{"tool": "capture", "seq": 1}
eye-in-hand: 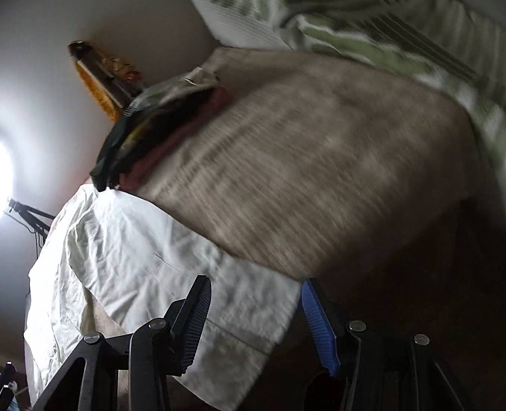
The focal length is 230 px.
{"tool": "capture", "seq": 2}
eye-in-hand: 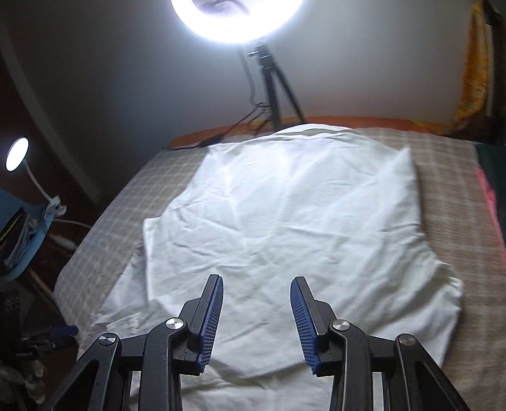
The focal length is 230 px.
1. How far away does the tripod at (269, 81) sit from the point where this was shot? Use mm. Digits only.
413
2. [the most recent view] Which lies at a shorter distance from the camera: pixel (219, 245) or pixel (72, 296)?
pixel (219, 245)
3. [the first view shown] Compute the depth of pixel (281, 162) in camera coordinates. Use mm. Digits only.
206
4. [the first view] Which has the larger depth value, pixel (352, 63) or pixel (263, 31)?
pixel (263, 31)
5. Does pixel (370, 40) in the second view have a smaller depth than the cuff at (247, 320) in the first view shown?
no
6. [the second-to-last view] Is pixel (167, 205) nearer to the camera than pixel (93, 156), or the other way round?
pixel (167, 205)
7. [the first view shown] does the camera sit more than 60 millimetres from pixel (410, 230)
yes
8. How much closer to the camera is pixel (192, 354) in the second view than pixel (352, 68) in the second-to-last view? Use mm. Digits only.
178
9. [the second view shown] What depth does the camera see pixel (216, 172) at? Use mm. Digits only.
390
